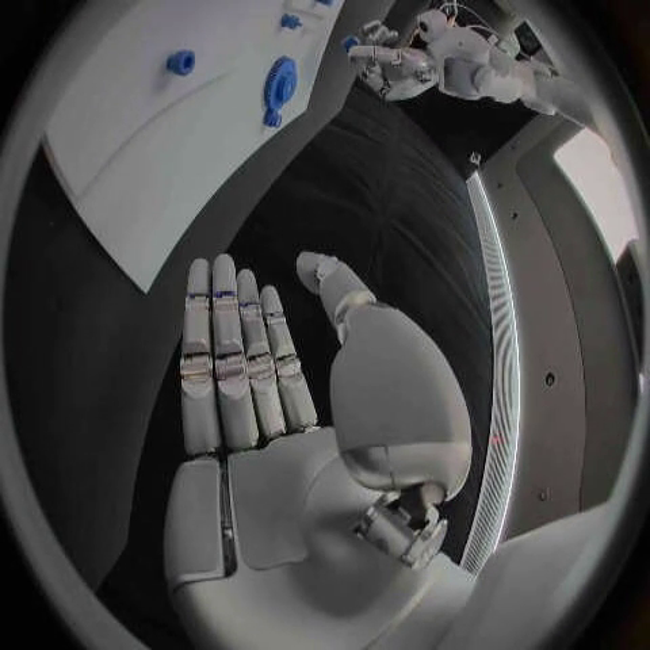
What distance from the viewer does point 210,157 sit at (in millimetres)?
141

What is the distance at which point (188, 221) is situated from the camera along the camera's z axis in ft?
0.52

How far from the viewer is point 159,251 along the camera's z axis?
13.1 centimetres
